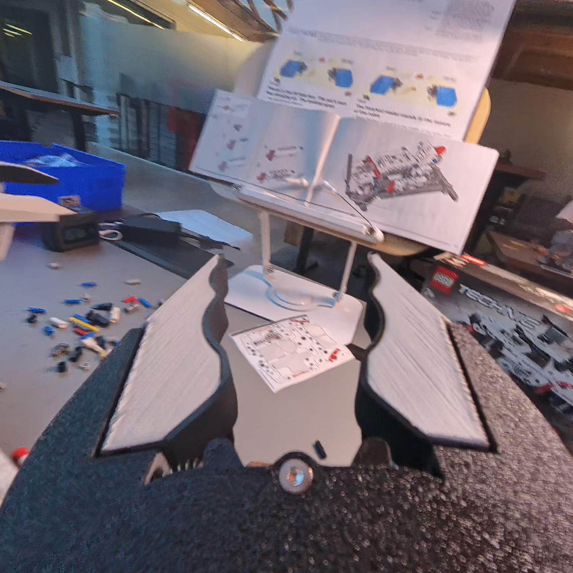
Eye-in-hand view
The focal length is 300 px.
- Which is closer to where the photo was taken from, the surface at (x=514, y=362) or the surface at (x=519, y=247)?
- The surface at (x=514, y=362) is the nearer one.
- Which is closer to where the photo was taken from, the surface at (x=469, y=37) or the surface at (x=253, y=64)?
- The surface at (x=469, y=37) is the nearer one.
- Which is closer to where the photo was taken from, the surface at (x=556, y=23) or the surface at (x=62, y=265)?
- The surface at (x=62, y=265) is the nearer one.
- What is the distance between the camera and the surface at (x=14, y=65)? (in cm)
- Looks like 485.5 cm.
- How far from the surface at (x=14, y=65) is the surface at (x=469, y=37)? (in cm)
- The distance is about 709.8 cm.
